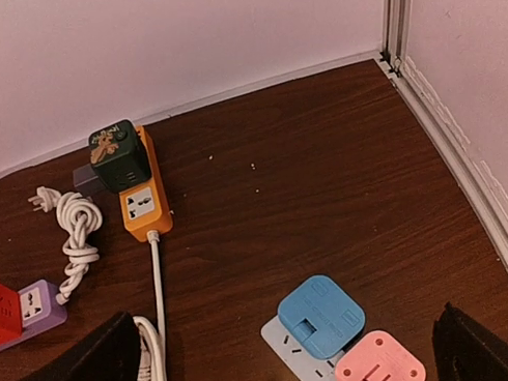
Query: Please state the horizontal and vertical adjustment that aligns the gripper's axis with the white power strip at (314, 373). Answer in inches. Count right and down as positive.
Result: +1.0, +7.3
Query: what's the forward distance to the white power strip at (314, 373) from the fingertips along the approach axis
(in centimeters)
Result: 9.2
